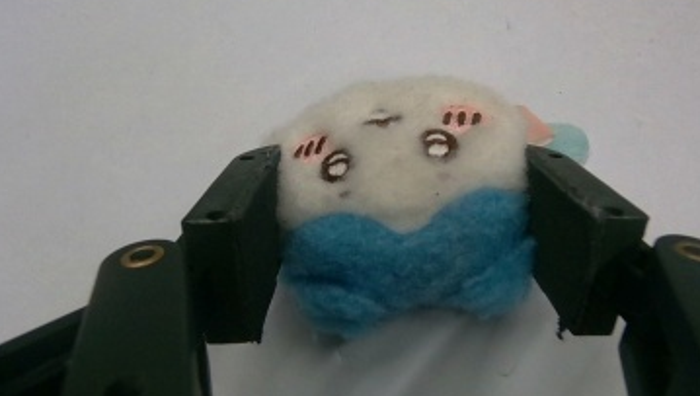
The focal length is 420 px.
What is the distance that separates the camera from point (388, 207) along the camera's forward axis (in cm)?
8.5

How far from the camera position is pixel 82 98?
0.463 ft

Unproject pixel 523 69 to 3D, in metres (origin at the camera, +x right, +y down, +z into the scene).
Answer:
(0.054, -0.040, 0.129)

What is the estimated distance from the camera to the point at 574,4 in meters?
0.14

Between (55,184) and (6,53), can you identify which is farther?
(6,53)

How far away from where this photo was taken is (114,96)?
0.460ft

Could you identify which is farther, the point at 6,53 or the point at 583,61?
the point at 6,53

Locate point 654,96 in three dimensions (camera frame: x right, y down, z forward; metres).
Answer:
(0.090, -0.030, 0.120)

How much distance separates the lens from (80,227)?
0.12 meters

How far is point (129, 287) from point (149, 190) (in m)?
0.06

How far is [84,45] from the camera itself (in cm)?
15.3

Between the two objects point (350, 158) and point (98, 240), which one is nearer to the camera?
point (350, 158)

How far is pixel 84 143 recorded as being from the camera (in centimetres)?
13.3

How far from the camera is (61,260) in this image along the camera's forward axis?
0.378ft

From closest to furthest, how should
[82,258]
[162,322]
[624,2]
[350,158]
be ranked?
[162,322], [350,158], [82,258], [624,2]

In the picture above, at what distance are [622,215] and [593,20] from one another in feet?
0.32

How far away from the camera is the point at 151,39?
0.15m

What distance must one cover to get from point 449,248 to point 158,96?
107 mm

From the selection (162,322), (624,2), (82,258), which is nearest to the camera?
(162,322)

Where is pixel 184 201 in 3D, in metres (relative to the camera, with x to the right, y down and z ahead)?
(-0.045, 0.001, 0.119)

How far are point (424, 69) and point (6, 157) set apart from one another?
0.13 meters

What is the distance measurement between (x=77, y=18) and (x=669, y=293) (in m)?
0.19
